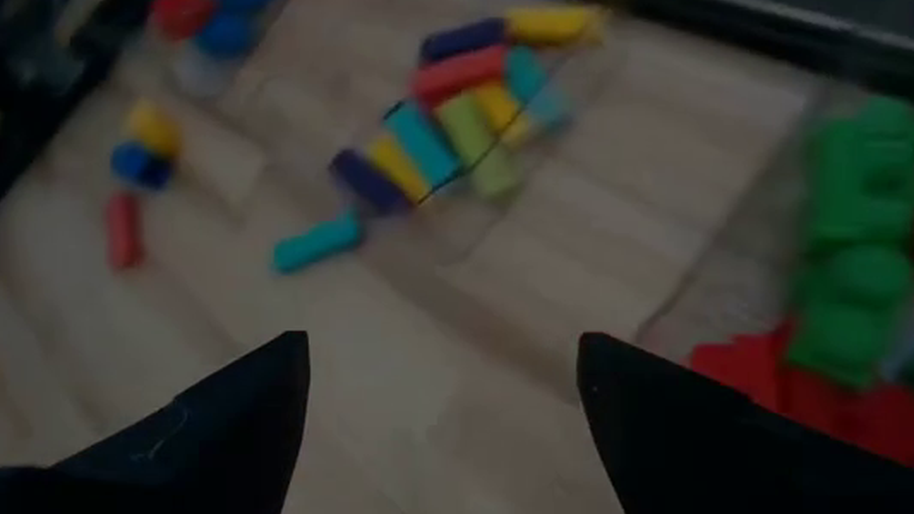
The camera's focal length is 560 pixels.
A curtain is lowered over the photo from its top edge. Which of the long yellow-green plastic brick at pixel (484, 153) or the blue block at pixel (453, 41) gets covered first?
the blue block
If the picture were flipped upside down, would the blue block at pixel (453, 41) be above the long yellow-green plastic brick at pixel (484, 153)?
no
